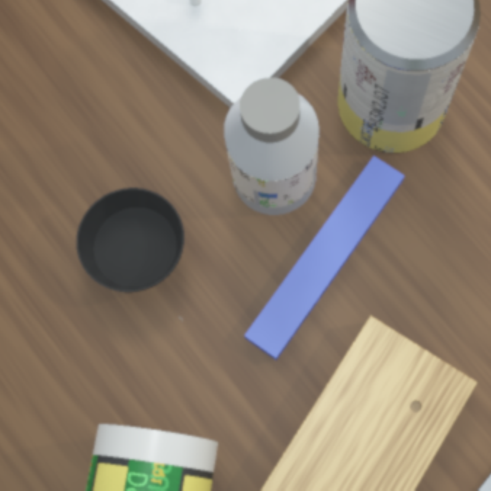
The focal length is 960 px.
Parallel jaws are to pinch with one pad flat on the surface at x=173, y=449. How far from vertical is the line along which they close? about 25 degrees
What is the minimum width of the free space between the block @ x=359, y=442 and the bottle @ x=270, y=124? about 7.9 centimetres
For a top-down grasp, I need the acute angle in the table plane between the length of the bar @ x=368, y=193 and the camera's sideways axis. about 54 degrees
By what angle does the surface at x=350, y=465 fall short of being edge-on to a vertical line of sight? about 90 degrees
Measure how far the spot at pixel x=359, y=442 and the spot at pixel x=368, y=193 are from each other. about 14.3 centimetres
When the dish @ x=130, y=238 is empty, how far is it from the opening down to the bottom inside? about 1.7 centimetres
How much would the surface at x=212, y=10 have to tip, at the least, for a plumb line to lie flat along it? about 90 degrees
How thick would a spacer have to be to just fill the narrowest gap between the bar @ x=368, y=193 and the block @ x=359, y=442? about 3.0 centimetres
